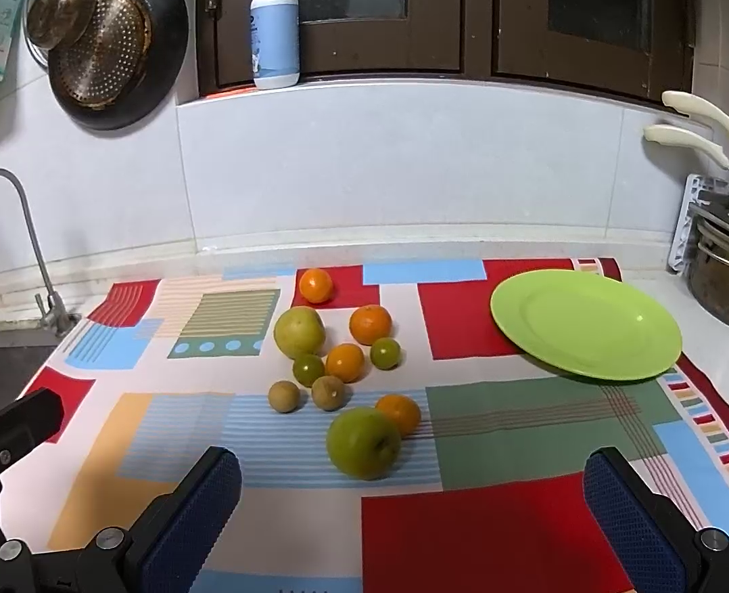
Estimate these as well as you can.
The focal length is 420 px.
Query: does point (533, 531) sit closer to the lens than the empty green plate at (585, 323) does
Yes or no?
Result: yes
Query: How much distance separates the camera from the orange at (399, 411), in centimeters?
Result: The orange at (399, 411) sits about 29.3 cm away.
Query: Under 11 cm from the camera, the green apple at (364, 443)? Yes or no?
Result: no
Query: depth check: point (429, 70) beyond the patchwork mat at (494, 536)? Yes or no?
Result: yes
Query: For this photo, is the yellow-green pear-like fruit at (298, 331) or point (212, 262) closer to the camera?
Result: the yellow-green pear-like fruit at (298, 331)
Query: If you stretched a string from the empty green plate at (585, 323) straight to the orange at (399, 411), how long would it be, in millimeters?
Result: That's roughly 255 mm.
